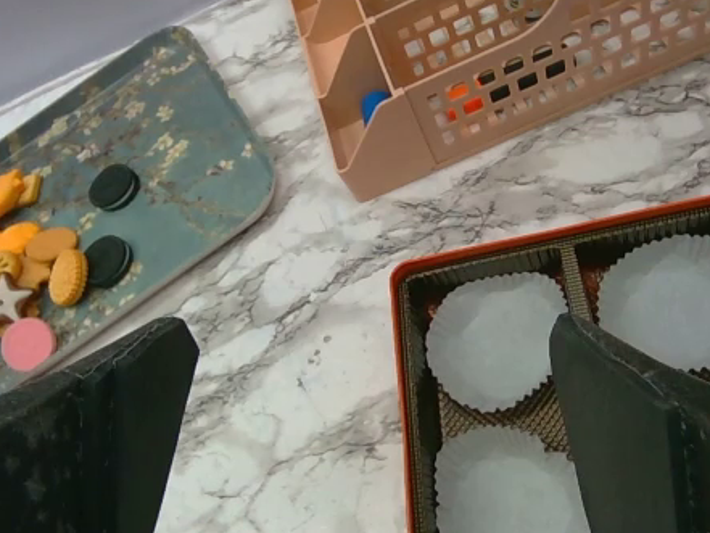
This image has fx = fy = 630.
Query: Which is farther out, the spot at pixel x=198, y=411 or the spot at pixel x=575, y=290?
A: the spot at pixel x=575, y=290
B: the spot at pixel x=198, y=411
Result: B
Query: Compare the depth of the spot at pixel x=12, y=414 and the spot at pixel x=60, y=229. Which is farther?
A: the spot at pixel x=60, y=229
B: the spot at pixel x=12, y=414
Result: A
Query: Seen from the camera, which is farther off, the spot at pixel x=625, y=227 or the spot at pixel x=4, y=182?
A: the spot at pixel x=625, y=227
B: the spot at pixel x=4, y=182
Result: B
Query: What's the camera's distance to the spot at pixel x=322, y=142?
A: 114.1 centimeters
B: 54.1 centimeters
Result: B
